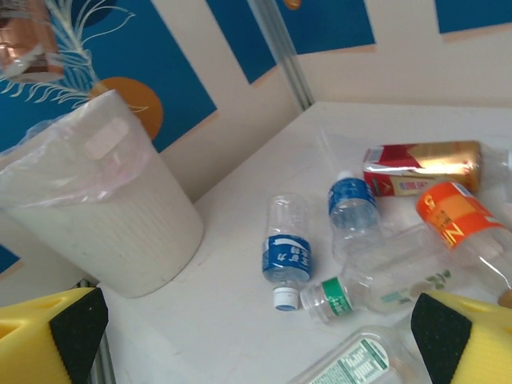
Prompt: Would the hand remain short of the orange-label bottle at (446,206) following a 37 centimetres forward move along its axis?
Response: no

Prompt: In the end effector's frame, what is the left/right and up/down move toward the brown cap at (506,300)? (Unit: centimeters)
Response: To line the gripper up with the brown cap at (506,300) in its own frame, it should move 21.1 centimetres right and 12.9 centimetres down.

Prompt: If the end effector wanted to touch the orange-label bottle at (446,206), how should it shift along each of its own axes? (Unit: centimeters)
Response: It's 20.1 centimetres right, 9.0 centimetres down and 22.3 centimetres forward.

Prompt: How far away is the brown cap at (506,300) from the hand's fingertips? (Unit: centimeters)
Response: Roughly 27.9 centimetres.

